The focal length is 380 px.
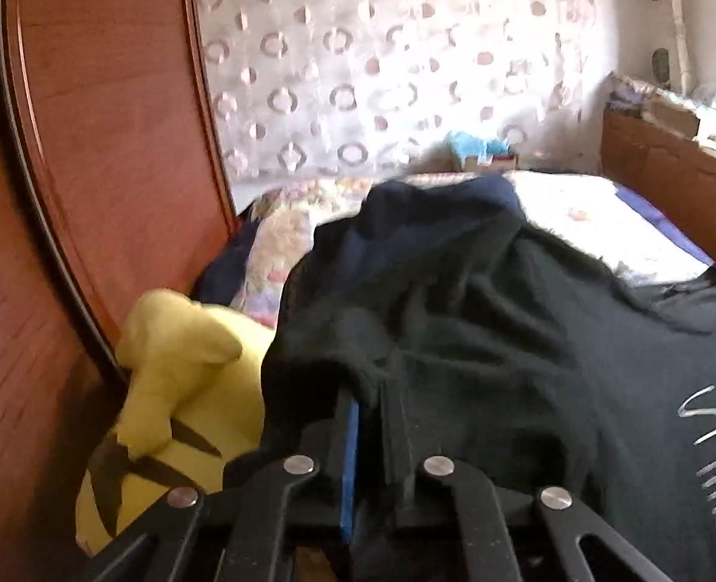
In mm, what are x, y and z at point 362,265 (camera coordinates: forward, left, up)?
(242, -3, 16)

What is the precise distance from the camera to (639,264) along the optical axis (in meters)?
0.762

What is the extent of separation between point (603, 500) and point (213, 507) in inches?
5.75

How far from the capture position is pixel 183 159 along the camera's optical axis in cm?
81.4

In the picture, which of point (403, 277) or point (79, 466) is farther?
point (79, 466)

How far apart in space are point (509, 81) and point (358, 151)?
88.8 cm

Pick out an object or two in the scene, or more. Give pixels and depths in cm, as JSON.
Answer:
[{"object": "yellow plush toy", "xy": [178, 379], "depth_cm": 33.7}]

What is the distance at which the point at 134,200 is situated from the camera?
60.9 centimetres

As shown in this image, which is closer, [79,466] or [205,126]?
[79,466]

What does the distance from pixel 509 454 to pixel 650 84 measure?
91.33 inches

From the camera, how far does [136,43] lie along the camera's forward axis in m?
0.544

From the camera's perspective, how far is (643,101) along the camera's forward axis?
1.370 meters

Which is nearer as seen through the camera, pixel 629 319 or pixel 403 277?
pixel 403 277

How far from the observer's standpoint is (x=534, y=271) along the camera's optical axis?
20.7 cm

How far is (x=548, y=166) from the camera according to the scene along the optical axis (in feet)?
6.062

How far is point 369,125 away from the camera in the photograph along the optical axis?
1782mm

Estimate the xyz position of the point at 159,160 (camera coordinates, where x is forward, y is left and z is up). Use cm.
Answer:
(70.2, 42.7, 28.2)

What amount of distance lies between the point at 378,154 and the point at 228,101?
32.70 inches
